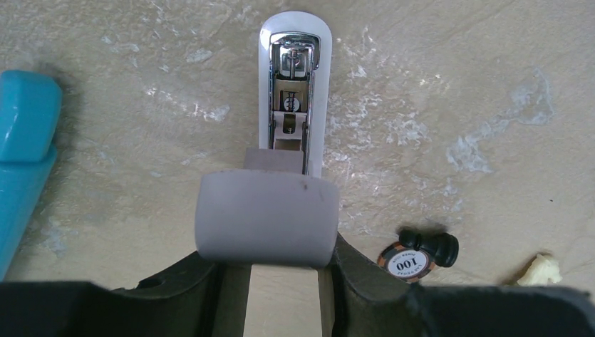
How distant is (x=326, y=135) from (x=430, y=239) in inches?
3.79

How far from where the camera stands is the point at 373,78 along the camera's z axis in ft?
0.466

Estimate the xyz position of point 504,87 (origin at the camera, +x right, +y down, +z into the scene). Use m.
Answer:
(0.100, -0.039, 0.146)

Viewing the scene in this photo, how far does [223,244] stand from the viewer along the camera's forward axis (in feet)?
0.261

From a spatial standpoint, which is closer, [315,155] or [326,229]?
[326,229]

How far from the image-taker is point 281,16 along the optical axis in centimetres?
12.2

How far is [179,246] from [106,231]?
4.3 cm

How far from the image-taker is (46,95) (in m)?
0.127

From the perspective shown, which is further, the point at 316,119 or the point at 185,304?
the point at 316,119

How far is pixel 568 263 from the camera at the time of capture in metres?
0.213

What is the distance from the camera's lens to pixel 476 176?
0.564 ft

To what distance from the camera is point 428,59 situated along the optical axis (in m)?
0.138

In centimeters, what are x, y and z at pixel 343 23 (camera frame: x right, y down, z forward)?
(2.0, -6.2, 13.0)

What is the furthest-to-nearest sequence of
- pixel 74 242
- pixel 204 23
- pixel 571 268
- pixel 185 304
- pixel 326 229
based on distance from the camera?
pixel 571 268, pixel 74 242, pixel 204 23, pixel 326 229, pixel 185 304

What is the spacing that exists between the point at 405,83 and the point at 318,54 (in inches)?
1.87

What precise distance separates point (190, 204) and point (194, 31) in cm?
9.3

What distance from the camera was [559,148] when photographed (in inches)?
6.46

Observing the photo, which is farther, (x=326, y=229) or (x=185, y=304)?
(x=326, y=229)

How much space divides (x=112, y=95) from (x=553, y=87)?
0.694 feet

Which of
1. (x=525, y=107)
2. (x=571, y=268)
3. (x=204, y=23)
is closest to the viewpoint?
(x=204, y=23)

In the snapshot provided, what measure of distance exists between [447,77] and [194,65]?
0.382 feet

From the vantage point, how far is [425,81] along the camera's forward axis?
14.3 centimetres

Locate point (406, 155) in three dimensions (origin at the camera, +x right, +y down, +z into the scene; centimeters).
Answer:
(5.9, -0.7, 16.4)
